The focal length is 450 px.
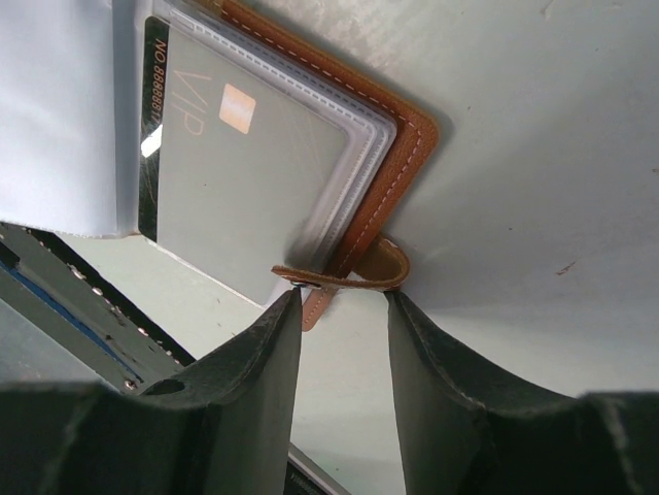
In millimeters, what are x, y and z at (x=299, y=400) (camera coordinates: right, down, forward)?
(-16, 81, 237)

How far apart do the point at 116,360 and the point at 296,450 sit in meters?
0.13

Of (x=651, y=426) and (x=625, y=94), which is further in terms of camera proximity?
(x=625, y=94)

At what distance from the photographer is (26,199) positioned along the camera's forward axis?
0.15 meters

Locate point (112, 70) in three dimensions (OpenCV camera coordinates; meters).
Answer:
(-0.056, -0.046, 0.117)

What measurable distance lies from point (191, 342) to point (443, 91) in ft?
0.66

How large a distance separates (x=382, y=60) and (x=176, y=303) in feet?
0.54

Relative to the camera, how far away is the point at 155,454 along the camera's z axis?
44 mm

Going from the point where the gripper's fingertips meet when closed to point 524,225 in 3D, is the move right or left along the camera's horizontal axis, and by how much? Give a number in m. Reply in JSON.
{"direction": "right", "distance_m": 0.044}

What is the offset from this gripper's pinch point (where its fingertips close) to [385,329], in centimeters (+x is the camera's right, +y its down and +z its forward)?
(1.6, 1.3, 1.3)

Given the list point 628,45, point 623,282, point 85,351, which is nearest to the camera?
point 628,45

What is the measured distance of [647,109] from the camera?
82 mm

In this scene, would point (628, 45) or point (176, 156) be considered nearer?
point (628, 45)

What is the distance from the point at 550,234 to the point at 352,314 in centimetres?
7.8

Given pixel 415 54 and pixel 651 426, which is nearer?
pixel 651 426

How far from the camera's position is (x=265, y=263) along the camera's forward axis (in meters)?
0.15

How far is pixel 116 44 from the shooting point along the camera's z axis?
11.2 centimetres

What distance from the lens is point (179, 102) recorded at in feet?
0.38

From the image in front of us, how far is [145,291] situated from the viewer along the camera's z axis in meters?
0.23

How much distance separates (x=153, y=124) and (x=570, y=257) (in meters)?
0.12

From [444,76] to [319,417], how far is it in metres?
0.20

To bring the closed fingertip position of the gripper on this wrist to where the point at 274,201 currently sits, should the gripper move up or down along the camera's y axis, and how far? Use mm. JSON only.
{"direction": "up", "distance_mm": 30}

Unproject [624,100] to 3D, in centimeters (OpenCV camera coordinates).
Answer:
(5.7, -2.8, 8.2)

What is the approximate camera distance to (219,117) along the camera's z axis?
11.3 cm

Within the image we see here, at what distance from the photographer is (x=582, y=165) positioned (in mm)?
94

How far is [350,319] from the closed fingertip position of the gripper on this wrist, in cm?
2.1

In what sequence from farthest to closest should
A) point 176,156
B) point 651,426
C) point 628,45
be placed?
point 176,156
point 628,45
point 651,426
